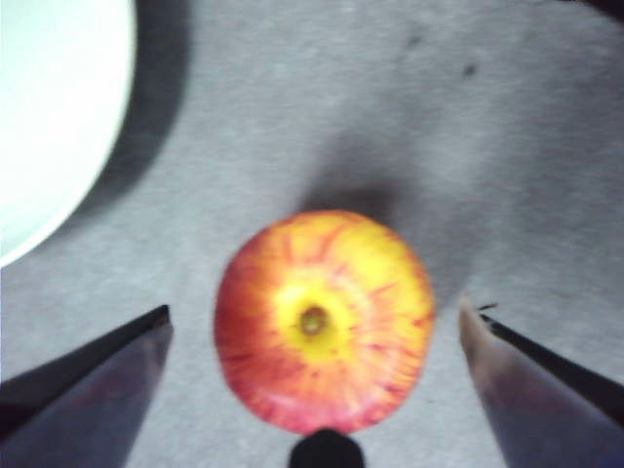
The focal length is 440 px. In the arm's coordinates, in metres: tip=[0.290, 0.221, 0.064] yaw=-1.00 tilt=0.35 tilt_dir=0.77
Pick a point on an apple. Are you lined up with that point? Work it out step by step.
Apple: at (324, 316)
Where the gripper would land: (319, 317)
Error right in the picture ≈ 0.002 m
Error up in the picture ≈ 0.003 m
Picture right, in the arm's axes = (cos(yaw), sin(yaw)) = (cos(-1.00), sin(-1.00)) = (0.540, -0.841)
Picture up, in the arm's axes = (-sin(yaw), cos(yaw)) = (0.841, 0.540)
Move = error right × picture right + error up × picture up = 0.002 × (0.540, -0.841) + 0.003 × (0.841, 0.540) = (0.004, 0.000) m
Target = tip + move = (0.290, 0.221) + (0.004, 0.000) = (0.294, 0.221) m
Distance to move = √(0.004² + 0.000²) = 0.004 m
Lined up (within 0.02 m)? 0.004 < 0.02, so yes
